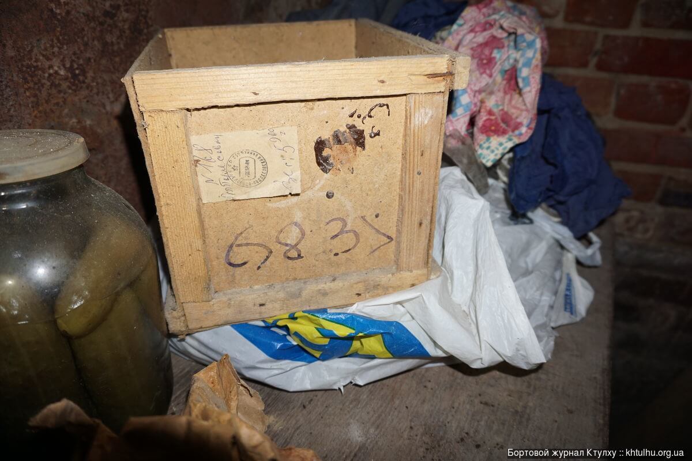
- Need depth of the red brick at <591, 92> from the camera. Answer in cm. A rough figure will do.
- About 87 cm
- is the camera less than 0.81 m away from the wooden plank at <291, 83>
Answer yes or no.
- Yes
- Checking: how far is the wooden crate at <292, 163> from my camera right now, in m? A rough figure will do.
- About 0.44 m
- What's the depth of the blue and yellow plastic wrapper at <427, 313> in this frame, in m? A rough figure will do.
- About 0.51 m
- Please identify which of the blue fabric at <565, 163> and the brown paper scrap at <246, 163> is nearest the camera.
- The brown paper scrap
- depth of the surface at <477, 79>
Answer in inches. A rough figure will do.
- About 25 in
